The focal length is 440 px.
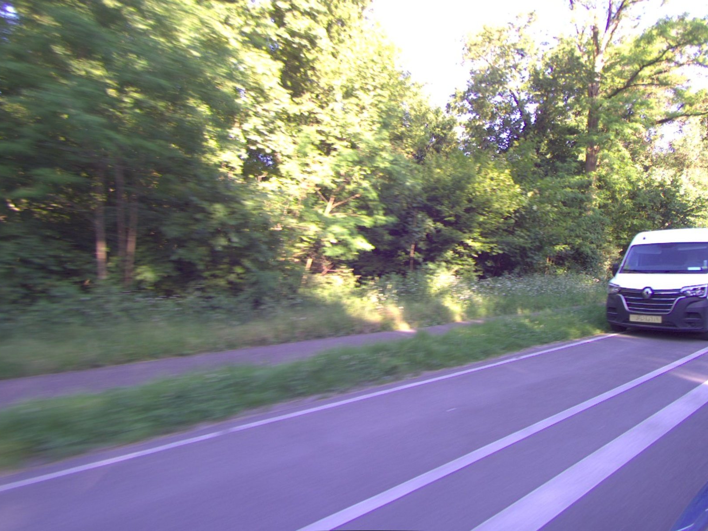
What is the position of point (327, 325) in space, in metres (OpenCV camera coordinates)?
(-0.58, 1.29, 9.83)

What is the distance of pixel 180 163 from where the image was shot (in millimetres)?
11125

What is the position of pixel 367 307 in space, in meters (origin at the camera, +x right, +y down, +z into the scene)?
(0.34, 0.98, 10.52)

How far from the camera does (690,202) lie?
83.4 ft

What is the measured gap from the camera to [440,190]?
15.0 m

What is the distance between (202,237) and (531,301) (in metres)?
10.9

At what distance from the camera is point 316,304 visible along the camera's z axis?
10.6m

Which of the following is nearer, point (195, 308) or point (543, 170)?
point (195, 308)

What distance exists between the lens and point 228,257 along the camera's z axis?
39.3ft

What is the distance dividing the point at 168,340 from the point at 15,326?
2.57 m

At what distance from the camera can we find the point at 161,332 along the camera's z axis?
27.2 feet

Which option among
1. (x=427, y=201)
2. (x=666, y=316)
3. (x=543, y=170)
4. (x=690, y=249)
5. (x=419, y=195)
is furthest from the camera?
(x=543, y=170)

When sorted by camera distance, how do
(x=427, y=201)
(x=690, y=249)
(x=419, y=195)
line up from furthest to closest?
1. (x=427, y=201)
2. (x=419, y=195)
3. (x=690, y=249)

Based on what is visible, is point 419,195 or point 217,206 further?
point 419,195

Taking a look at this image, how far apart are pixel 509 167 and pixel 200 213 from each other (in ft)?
36.4

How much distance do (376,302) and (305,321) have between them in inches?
125

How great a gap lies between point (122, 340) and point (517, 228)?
15.1 m

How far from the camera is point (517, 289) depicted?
15109mm

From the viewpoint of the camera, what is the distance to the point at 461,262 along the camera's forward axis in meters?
16.5

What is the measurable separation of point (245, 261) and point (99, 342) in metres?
3.51

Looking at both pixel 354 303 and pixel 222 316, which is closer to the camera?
pixel 222 316

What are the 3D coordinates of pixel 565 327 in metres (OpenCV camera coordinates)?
(4.60, 1.29, 9.37)

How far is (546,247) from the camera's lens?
17309 mm
